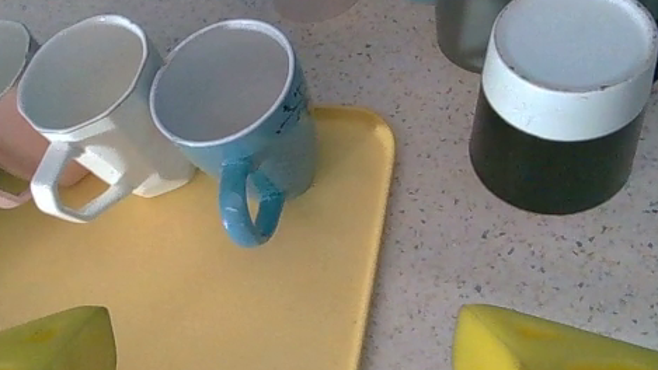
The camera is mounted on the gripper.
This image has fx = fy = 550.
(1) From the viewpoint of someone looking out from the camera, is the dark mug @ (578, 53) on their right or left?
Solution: Right
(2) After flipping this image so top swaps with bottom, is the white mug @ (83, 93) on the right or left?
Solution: Left
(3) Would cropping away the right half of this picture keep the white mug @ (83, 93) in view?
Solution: Yes
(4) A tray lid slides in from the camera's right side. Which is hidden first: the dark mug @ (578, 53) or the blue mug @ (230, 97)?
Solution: The dark mug
